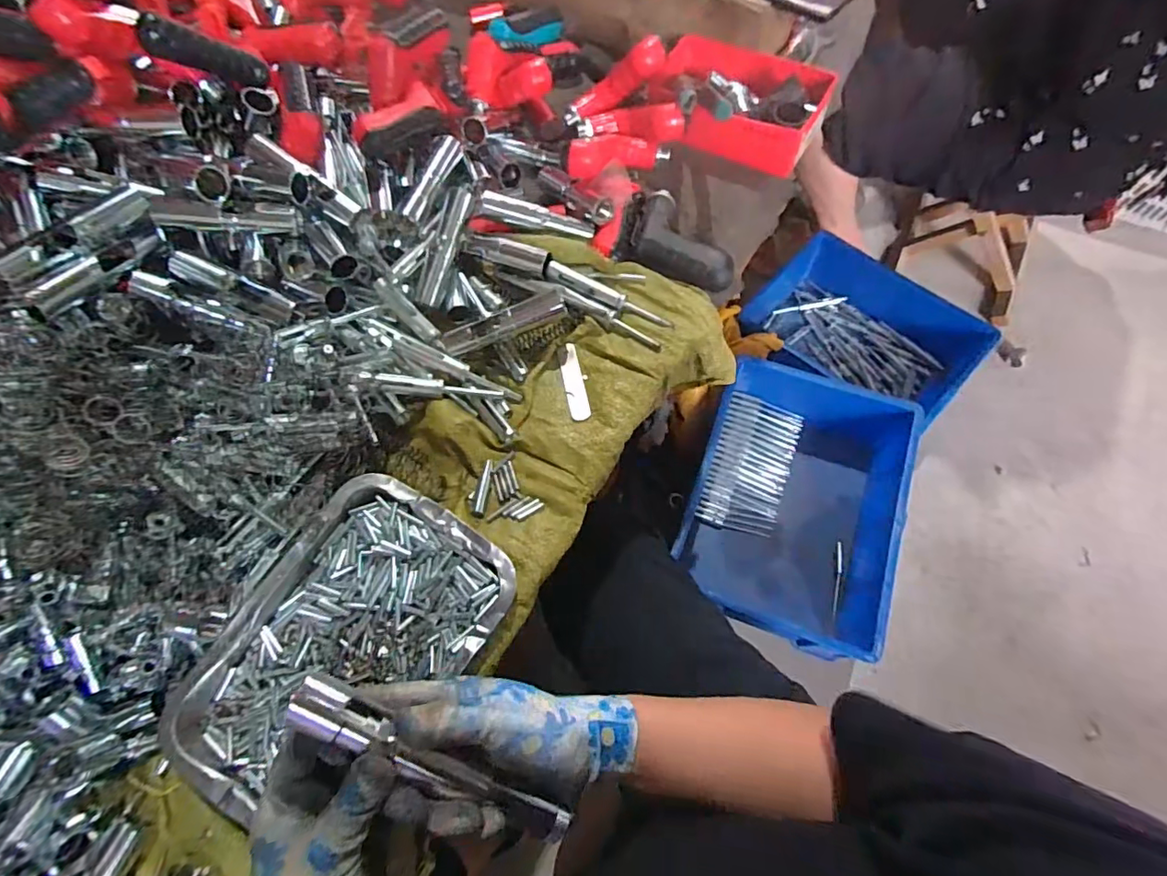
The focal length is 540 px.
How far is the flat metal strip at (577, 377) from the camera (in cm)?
52.9
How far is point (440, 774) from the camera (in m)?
0.29
